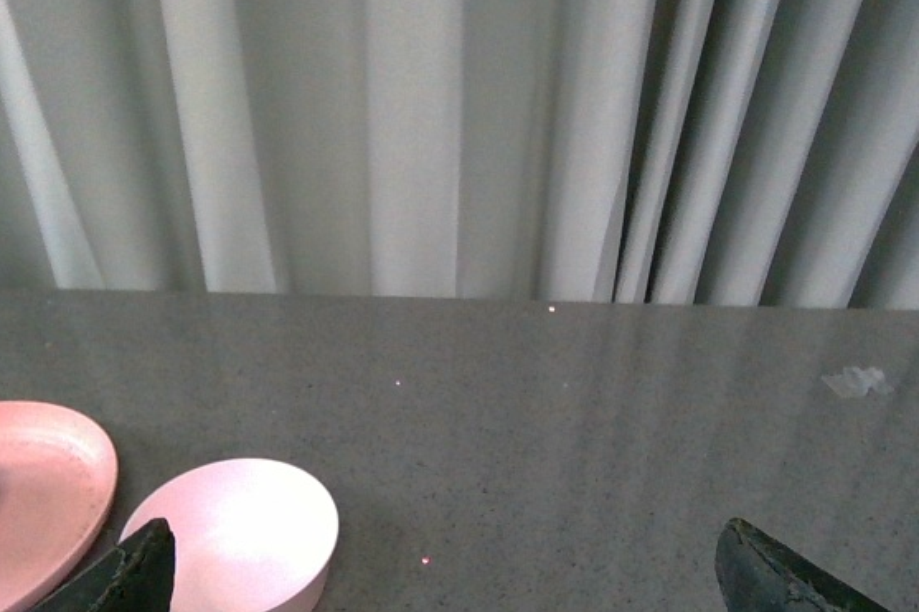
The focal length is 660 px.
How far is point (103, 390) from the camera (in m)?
0.59
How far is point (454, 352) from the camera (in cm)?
64.5
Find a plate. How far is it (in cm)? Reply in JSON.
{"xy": [45, 457], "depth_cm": 49.9}
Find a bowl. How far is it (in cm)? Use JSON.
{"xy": [253, 523], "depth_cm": 43.2}
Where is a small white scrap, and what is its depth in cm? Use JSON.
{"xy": [855, 381], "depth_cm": 58.9}
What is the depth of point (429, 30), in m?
0.59
